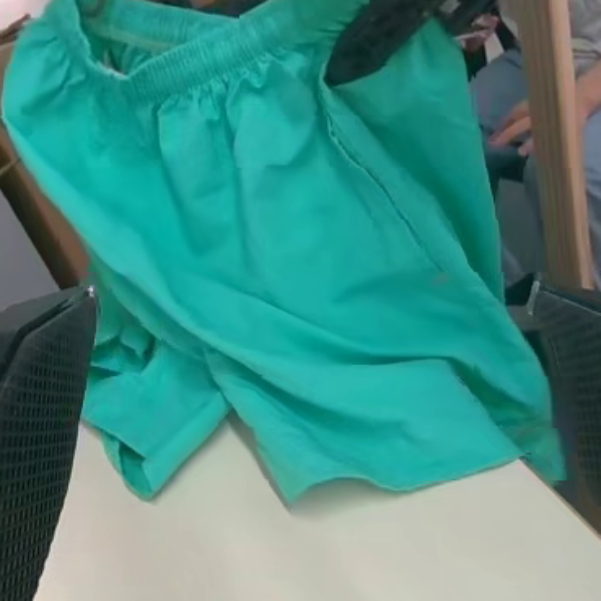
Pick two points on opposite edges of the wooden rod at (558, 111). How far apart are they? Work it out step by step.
Real size ≈ 4.1 cm
Edges: (531, 114), (576, 110)
Size in pixels = sqrt((576 - 531)^2 + (114 - 110)^2) = 45 px
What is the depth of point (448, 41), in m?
0.321
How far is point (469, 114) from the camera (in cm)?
33.5
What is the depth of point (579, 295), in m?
0.094
